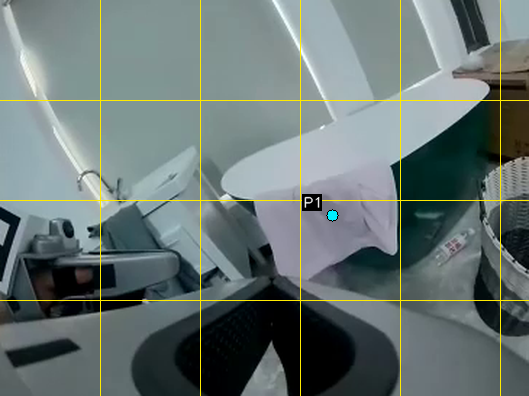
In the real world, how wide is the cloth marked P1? ~31.9 cm
